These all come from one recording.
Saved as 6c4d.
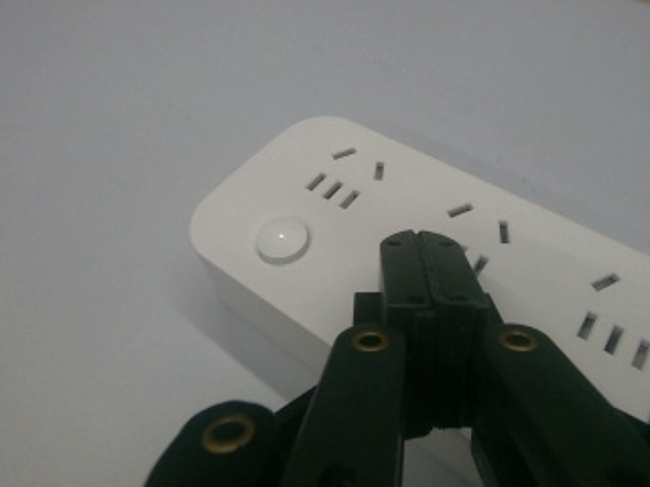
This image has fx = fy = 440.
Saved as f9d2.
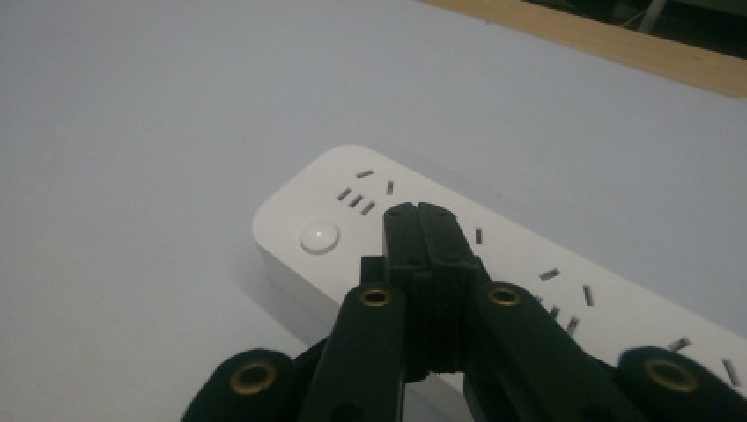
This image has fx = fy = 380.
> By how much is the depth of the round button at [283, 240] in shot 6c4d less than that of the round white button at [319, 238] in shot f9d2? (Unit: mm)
26 mm
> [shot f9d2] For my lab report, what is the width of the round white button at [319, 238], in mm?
14 mm
